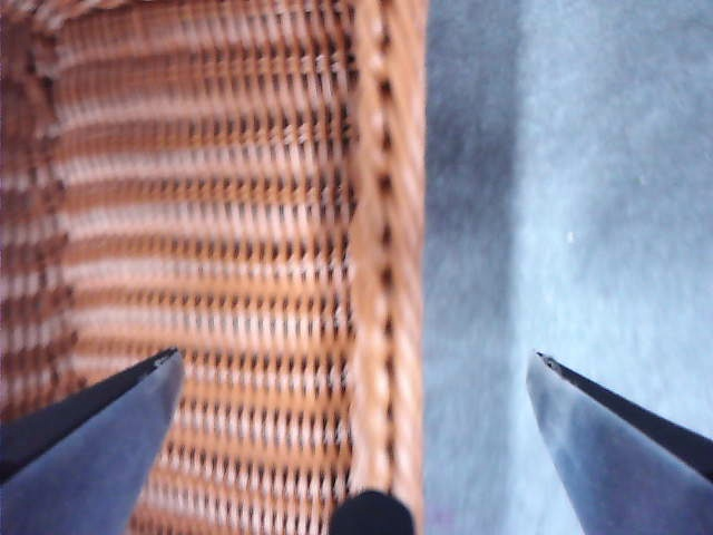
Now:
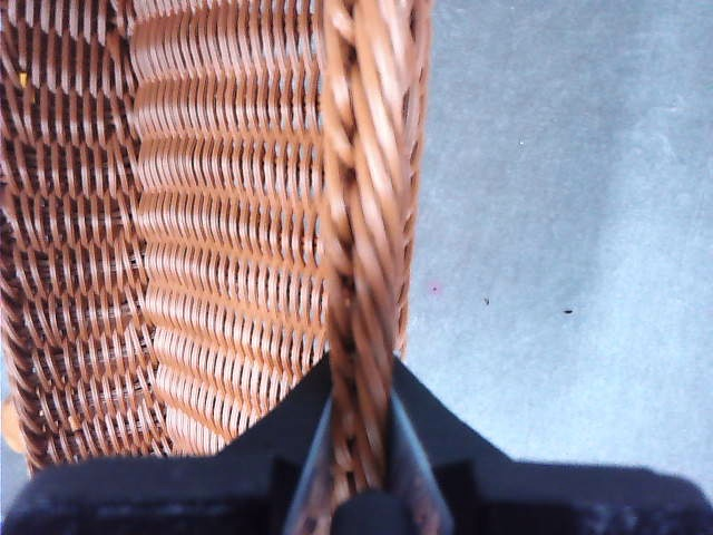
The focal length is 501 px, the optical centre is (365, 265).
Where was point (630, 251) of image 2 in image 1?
out of view
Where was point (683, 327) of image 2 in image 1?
out of view
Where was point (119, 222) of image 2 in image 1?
out of view
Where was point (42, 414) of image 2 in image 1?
out of view
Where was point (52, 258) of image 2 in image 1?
out of view
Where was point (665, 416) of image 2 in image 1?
out of view
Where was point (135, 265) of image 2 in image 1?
out of view
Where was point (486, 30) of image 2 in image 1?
out of view
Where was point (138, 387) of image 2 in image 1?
out of view
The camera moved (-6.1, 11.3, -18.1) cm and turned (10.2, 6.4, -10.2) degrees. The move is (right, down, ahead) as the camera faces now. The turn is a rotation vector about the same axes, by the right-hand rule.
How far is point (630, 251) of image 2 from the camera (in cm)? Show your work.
Same point in image 1: out of view, so can't triangulate
Estimated depth: about 33.2 cm
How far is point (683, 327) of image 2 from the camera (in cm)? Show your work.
Same point in image 1: out of view, so can't triangulate
Estimated depth: about 32.6 cm
